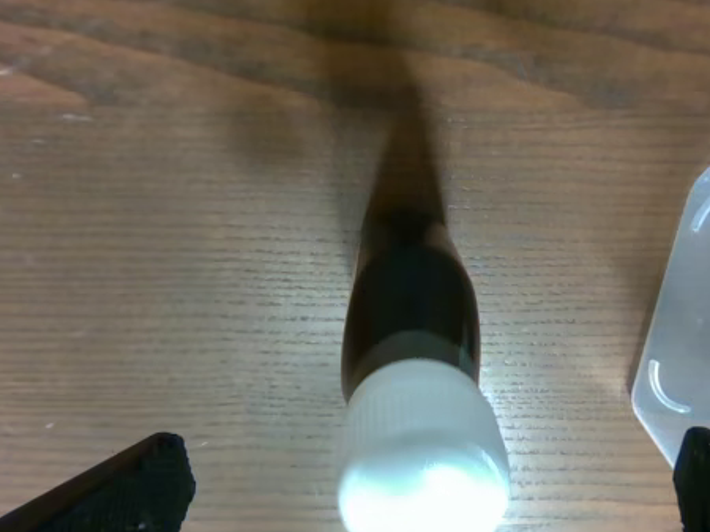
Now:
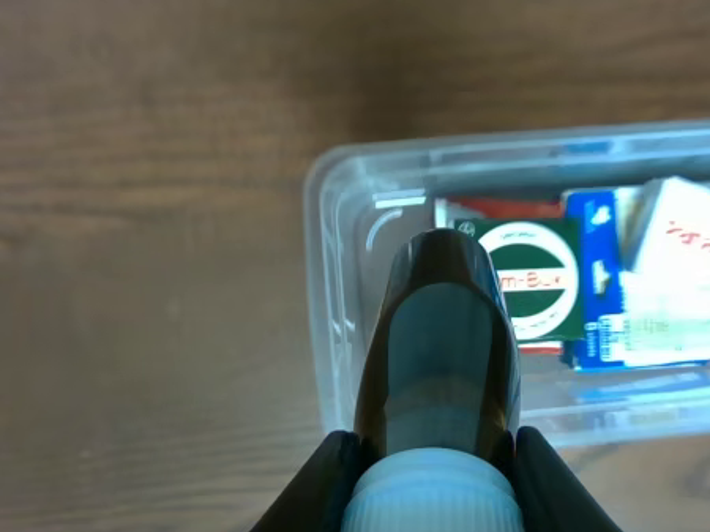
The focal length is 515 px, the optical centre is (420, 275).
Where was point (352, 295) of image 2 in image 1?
[644, 292]
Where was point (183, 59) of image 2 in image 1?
out of view
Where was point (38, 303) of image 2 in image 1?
[138, 217]
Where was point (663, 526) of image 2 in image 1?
out of view
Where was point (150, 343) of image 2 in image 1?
[321, 310]
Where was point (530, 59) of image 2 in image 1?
out of view
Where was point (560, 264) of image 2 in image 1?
out of view
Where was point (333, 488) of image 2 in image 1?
on the gripper
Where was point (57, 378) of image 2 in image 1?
[165, 337]
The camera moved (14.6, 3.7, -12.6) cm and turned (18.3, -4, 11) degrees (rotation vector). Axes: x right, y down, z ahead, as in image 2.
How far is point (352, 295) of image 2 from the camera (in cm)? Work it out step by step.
Match in image 1: (644, 292)
Lens distortion: small
Without the rotation = (644, 292) rotated by (-18.3, 4, -11) degrees = (717, 415)
Disparity in x = 717 - 352 = 365 px
Pixels from centre = 717 - 420 = 297 px
Depth = (focal length * move right - pixels from centre * move ahead) / disparity = (515 * 14.6 - 297 * (-12.6)) / 365 = (7519 - (-3742.2)) / 365 = 11261.2 / 365 = 30.9 cm
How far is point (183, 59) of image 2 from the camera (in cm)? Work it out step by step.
Match in image 1: out of view, so can't triangulate
Estimated depth ≈ 30.3 cm
